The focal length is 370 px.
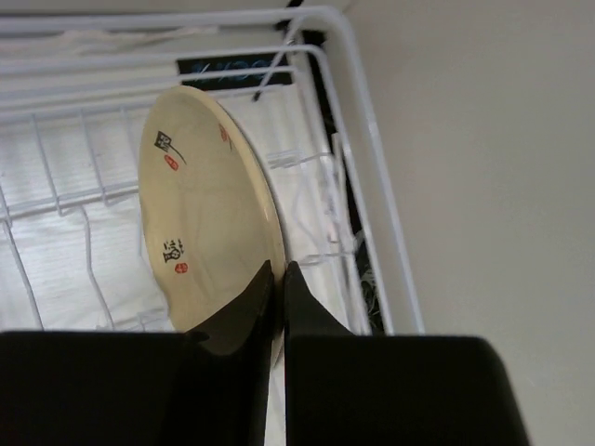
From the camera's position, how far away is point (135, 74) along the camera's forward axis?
308 mm

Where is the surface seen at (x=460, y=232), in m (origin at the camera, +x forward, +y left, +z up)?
(0.298, -0.134, -0.003)

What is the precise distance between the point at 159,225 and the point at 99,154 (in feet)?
0.38

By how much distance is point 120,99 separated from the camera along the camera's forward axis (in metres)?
0.30

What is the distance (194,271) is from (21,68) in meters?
0.22

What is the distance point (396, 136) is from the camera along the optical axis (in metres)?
0.34

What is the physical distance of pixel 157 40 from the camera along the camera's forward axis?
0.32 meters

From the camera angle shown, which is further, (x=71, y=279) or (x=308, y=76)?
(x=308, y=76)

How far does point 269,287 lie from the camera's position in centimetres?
11.2

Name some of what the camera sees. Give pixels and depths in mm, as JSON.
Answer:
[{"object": "dish rack", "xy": [65, 177], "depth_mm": 285}]

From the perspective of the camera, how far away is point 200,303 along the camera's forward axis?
214mm

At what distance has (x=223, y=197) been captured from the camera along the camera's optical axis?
17.8 centimetres

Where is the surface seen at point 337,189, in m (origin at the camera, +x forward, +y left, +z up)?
(0.384, -0.041, 0.042)

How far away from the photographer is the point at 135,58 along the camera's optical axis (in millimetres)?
305

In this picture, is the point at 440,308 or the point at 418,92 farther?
the point at 440,308

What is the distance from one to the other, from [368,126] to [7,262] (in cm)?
32.5

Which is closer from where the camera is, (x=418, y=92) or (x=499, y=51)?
(x=499, y=51)

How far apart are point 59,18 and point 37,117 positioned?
8.3 cm
